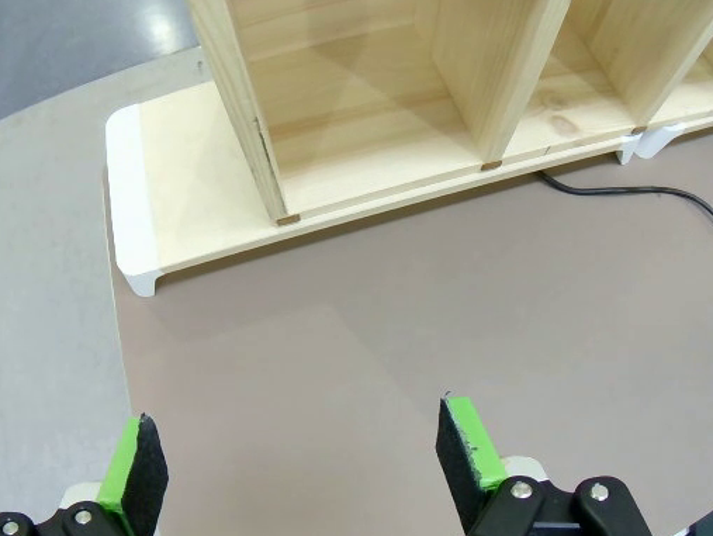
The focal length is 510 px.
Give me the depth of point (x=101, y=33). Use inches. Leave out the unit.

67.4

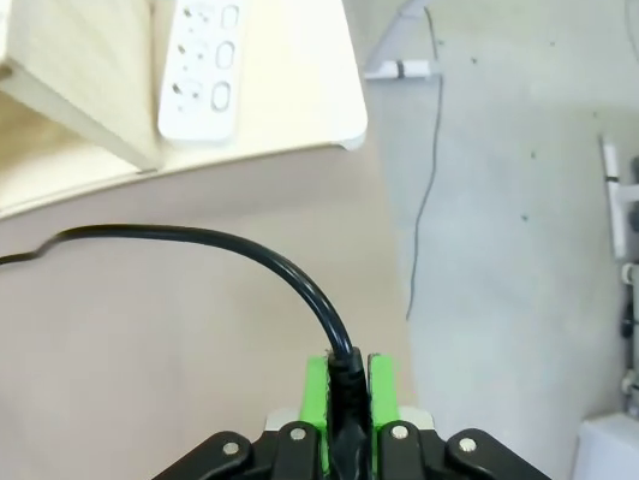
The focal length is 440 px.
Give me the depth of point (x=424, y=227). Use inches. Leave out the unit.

56.8

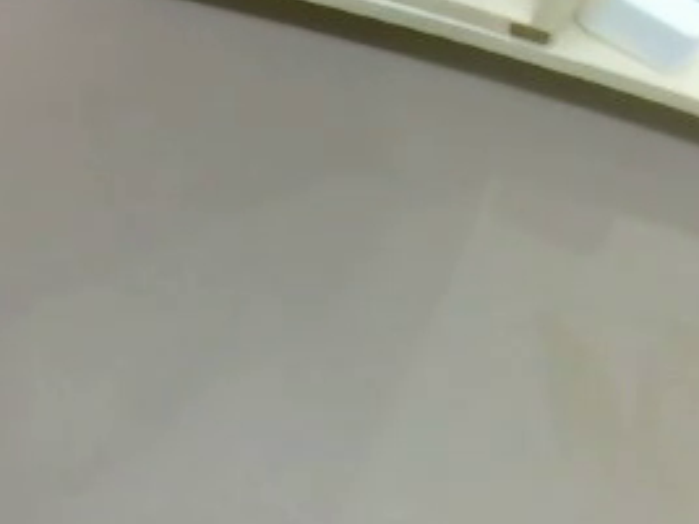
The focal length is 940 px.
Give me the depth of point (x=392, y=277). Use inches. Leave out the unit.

19.8

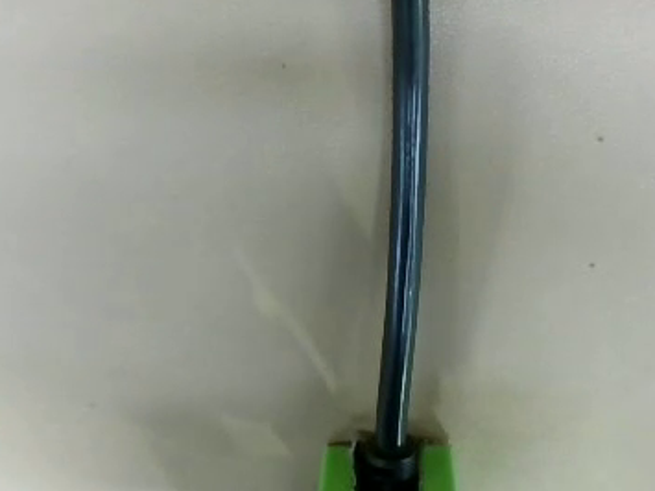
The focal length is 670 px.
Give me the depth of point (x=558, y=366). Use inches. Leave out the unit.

5.6

